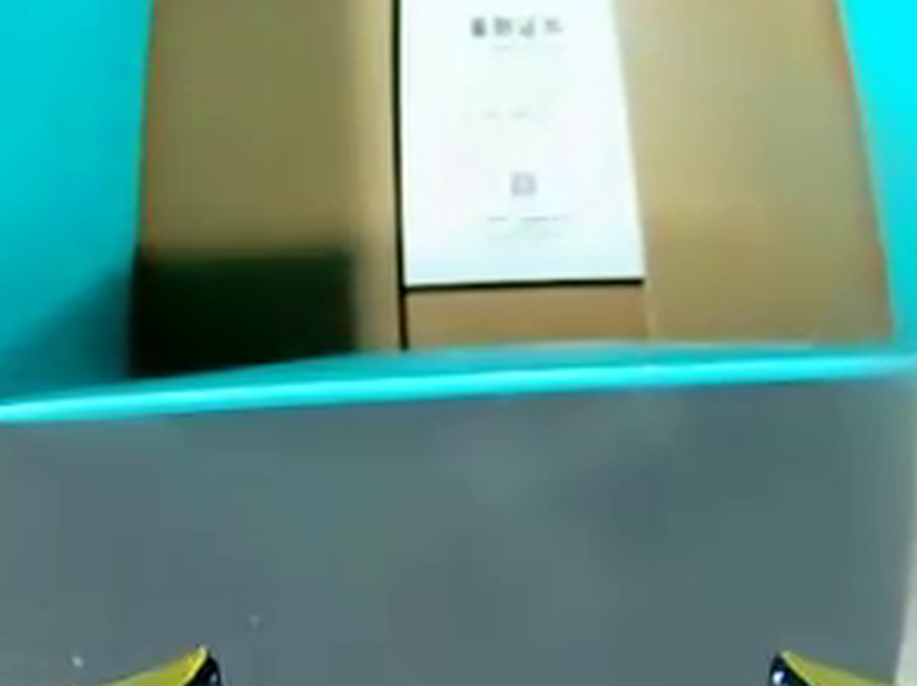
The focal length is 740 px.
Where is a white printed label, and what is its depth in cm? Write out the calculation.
Location: (516, 138)
Edges: (400, 137), (628, 130)
Size in pixels = sqrt((628 - 400)**2 + (137 - 130)**2) = 228 px
Physical size ~ 11.2 cm
Distance = focal length * physical size / size in pixels = 740 * 11.2 / 228 = 36.4 cm
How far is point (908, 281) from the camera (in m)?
0.326
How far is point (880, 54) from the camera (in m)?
0.314
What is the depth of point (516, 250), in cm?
34.5
